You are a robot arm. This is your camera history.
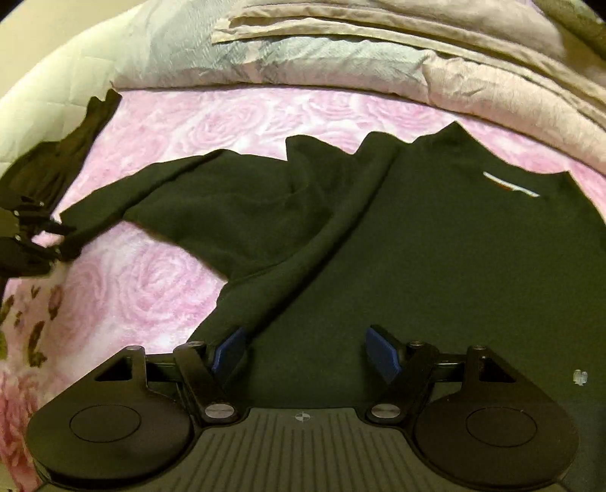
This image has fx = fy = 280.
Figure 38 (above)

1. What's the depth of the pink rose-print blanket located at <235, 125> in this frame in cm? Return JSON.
{"answer_cm": 33.5}
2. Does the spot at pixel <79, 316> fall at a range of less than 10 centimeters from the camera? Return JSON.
{"answer": false}
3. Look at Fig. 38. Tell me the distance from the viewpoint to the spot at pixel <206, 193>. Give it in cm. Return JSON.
{"answer_cm": 25.5}
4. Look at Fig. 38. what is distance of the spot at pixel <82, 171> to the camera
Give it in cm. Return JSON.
{"answer_cm": 36.4}
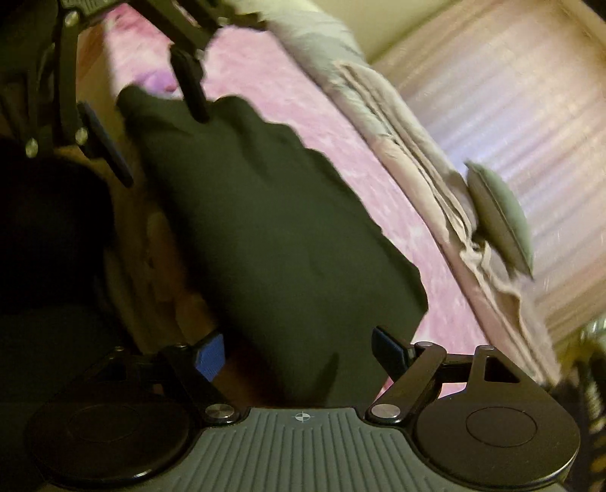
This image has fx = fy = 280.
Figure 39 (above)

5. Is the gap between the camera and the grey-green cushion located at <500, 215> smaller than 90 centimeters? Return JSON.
{"answer": true}
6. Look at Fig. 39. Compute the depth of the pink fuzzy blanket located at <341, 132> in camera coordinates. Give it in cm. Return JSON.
{"answer_cm": 67.0}
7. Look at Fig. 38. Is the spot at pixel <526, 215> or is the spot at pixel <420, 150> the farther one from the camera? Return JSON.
{"answer": "spot at pixel <420, 150>"}
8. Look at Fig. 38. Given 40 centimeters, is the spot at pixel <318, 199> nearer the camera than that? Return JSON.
{"answer": true}
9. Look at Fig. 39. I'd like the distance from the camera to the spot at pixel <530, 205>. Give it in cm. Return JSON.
{"answer_cm": 143.1}
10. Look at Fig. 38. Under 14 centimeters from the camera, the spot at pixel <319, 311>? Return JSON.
{"answer": false}
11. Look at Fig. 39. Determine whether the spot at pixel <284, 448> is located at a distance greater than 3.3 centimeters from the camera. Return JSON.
{"answer": true}
